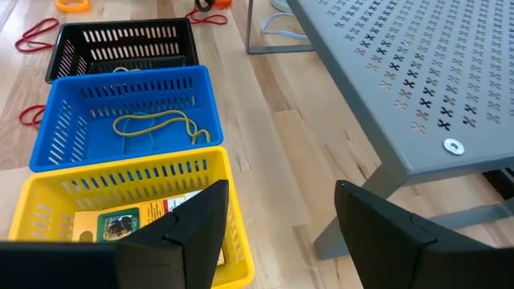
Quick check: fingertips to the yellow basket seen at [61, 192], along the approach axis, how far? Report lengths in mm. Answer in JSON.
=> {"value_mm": 85}
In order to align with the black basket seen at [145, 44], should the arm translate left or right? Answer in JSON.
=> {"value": "left"}
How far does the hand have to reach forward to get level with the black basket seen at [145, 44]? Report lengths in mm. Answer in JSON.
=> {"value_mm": 288}
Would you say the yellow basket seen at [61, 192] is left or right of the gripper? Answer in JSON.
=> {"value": "left"}
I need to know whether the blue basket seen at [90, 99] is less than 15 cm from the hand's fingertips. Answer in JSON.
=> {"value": false}
